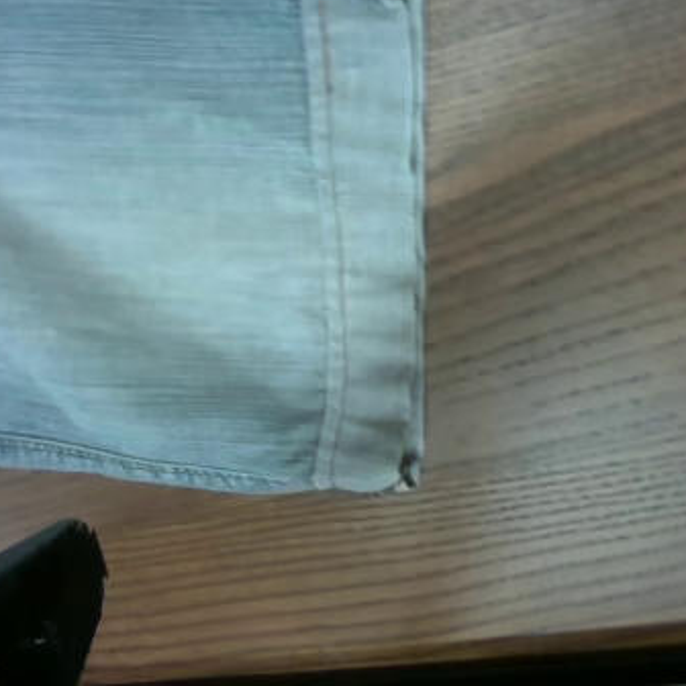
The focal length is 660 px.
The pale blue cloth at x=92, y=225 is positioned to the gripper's left.
